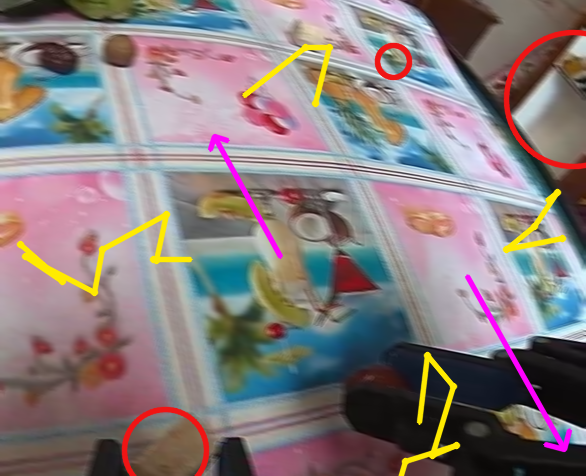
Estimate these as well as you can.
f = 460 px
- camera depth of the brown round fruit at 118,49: 27 cm
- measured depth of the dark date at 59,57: 25 cm
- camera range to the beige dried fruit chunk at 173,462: 10 cm
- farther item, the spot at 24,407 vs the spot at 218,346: The spot at 218,346
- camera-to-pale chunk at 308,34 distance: 40 cm
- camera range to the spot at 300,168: 29 cm
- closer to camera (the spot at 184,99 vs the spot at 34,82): The spot at 34,82
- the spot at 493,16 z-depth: 151 cm
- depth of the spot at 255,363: 20 cm
